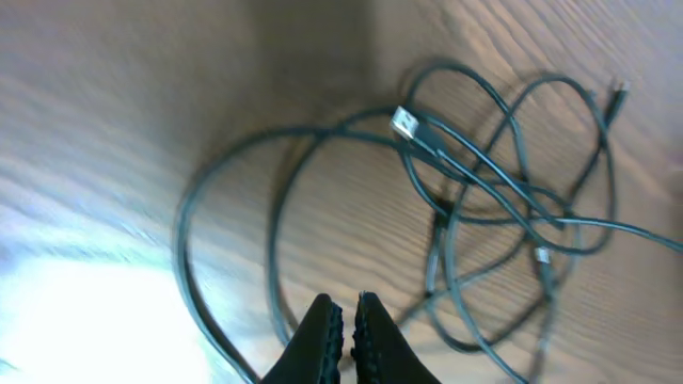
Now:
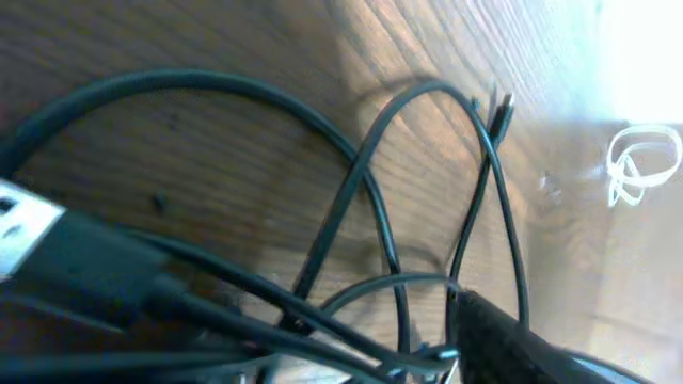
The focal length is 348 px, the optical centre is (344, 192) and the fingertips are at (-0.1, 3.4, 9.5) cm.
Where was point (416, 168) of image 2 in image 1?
[544, 131]
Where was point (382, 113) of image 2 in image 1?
[519, 94]
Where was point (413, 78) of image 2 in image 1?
[539, 74]
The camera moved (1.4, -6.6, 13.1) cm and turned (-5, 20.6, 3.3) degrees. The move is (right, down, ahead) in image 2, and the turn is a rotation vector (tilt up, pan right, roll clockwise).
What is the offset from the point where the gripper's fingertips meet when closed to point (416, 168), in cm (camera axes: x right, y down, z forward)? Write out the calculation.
Match in image 1: (544, 131)
Lens distortion: small
With the camera's turn undone = (544, 131) rotated by (5, -20.6, -3.3) degrees = (399, 101)
Shift in y = 101 − 168 = -67 px
Pixels from centre = 101 − 192 = -91 px
Depth = (focal length × move down − pixels from centre × move ahead) ÷ shift = (348 × (-6.6) − (-91) × 13.1) ÷ (-67) = (-2296.8 − (-1192.1)) ÷ (-67) = -1104.7 ÷ (-67) = 16.5 cm
Right of the camera = (x − centre x) × depth ÷ focal length = (416 − 344) × 16.5 ÷ 348 = 3.4 cm
Down from the camera = (y − centre y) × depth ÷ focal length = (168 − 192) × 16.5 ÷ 348 = -1.1 cm
Offset = (right, down, depth) − fingertips = (3.4, -1.1, 16.5) − (-0.1, 3.4, 9.5) = (3.5, -4.5, 7.0) cm
Would closing now pinch that exact spot? no
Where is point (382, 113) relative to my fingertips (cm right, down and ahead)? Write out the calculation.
Match in image 1: (519, 94)
Lens distortion: small
With the camera's turn undone = (519, 94) rotated by (5, -20.6, -3.3) degrees = (378, 66)
Shift in y = 66 − 113 = -47 px
Pixels from centre = 66 − 192 = -126 px
Depth = (focal length × move down − pixels from centre × move ahead) ÷ shift = (348 × (-6.6) − (-126) × 13.1) ÷ (-47) = (-2296.8 − (-1650.6)) ÷ (-47) = -646.2 ÷ (-47) = 13.7 cm
Right of the camera = (x − centre x) × depth ÷ focal length = (382 − 344) × 13.7 ÷ 348 = 1.5 cm
Down from the camera = (y − centre y) × depth ÷ focal length = (113 − 192) × 13.7 ÷ 348 = -3.1 cm
Offset = (right, down, depth) − fingertips = (1.5, -3.1, 13.7) − (-0.1, 3.4, 9.5) = (1.6, -6.5, 4.2) cm
Would closing now pinch that exact spot? no
